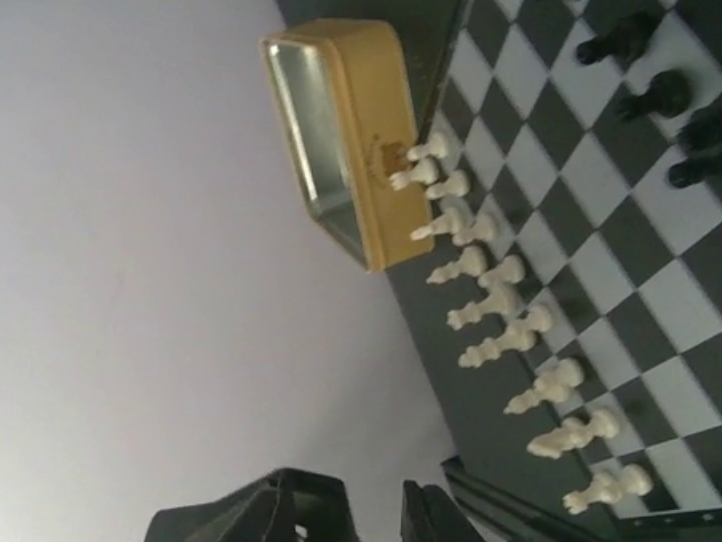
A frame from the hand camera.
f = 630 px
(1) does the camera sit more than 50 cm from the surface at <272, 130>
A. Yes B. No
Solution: A.
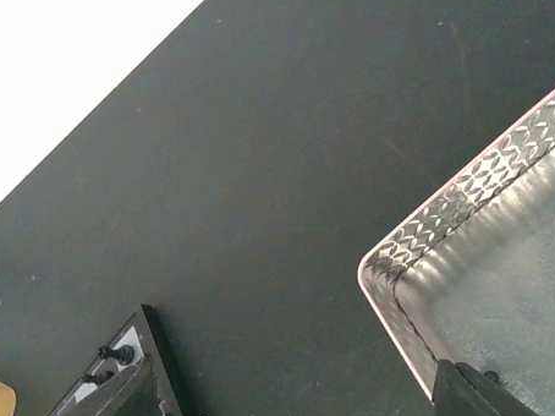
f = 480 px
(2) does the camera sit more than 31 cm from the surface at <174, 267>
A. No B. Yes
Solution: B.
